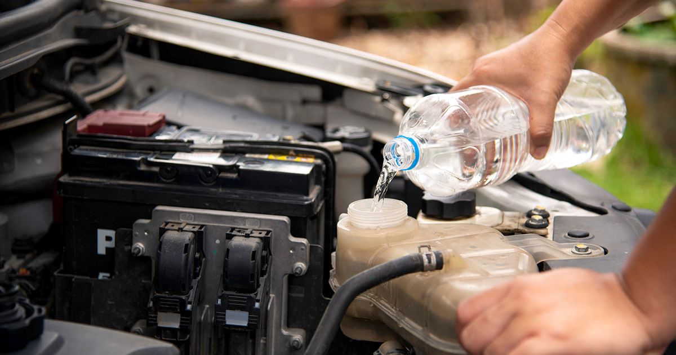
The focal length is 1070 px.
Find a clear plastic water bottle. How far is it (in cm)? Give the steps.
Position in the image: (501, 134)
Edges: (385, 155), (625, 112)
Size in pixels = √((625 − 385)² + (155 − 112)²) = 244 px
Actual size ≈ 24.7 cm
Distance = focal length × actual size / size in pixels = 1070 × 24.7 / 244 = 108.3 cm
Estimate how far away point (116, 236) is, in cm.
98.6
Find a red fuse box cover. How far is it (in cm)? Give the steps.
Position in the image: (121, 122)
Edges: (78, 123), (164, 121)
Size in pixels = √((164 − 78)² + (123 − 121)²) = 86 px
Actual size ≈ 8.5 cm
Distance = focal length × actual size / size in pixels = 1070 × 8.5 / 86 = 105.8 cm
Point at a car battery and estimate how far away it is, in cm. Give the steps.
Position in the image: (177, 183)
Edges: (63, 206), (323, 180)
Size in pixels = √((323 − 63)² + (206 − 180)²) = 261 px
Actual size ≈ 24.0 cm
Distance = focal length × actual size / size in pixels = 1070 × 24.0 / 261 = 98.4 cm
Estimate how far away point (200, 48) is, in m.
1.246
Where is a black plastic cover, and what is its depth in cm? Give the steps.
Position in the image: (450, 205)
Edges: (422, 207), (476, 204)
Size in pixels = √((476 − 422)² + (207 − 204)²) = 54 px
Actual size ≈ 5.1 cm
Distance = focal length × actual size / size in pixels = 1070 × 5.1 / 54 = 101.1 cm
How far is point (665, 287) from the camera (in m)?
0.745
